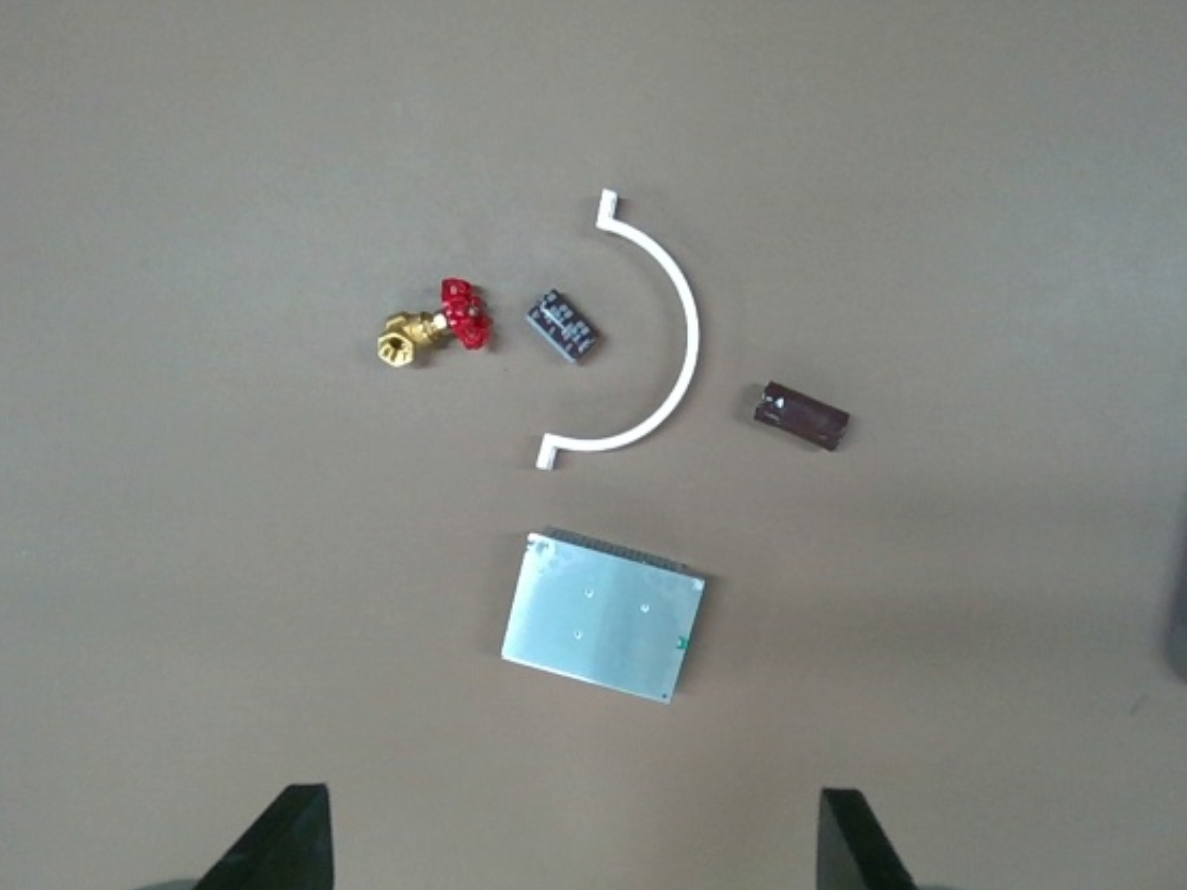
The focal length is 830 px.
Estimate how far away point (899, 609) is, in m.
0.624
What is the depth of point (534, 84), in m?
0.573
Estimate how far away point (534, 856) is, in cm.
68.3
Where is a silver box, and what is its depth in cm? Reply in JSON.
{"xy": [603, 613], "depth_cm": 60.1}
